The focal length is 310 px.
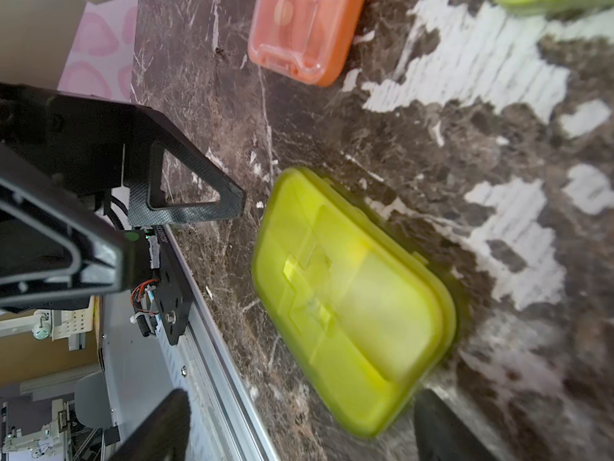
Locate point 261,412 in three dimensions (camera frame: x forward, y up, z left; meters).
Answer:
(0.206, -0.113, 0.030)

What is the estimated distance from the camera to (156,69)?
1.181ft

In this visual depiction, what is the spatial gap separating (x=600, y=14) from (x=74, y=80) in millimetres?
625

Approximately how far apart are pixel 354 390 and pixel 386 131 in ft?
0.31

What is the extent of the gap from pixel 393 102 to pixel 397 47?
19 mm

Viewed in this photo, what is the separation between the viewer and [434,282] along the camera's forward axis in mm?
98

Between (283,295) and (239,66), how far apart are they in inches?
6.08

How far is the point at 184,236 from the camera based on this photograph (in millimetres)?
305

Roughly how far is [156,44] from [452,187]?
0.38 m

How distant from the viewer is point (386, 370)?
10.4cm

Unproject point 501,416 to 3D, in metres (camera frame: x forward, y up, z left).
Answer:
(0.098, -0.054, -0.060)

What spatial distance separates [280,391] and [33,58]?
199 millimetres

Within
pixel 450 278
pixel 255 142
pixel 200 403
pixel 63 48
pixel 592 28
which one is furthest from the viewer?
pixel 200 403

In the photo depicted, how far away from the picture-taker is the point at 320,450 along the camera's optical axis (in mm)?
163

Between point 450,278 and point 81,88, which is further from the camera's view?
point 81,88

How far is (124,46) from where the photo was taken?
0.50 m

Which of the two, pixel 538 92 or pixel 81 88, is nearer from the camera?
pixel 538 92

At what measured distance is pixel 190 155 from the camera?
0.17 meters

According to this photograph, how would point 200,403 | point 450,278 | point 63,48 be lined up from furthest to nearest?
point 200,403, point 63,48, point 450,278

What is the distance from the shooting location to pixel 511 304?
0.10m

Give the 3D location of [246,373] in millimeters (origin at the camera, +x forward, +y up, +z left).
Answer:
(219, -95, 43)

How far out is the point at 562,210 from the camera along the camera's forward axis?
85mm
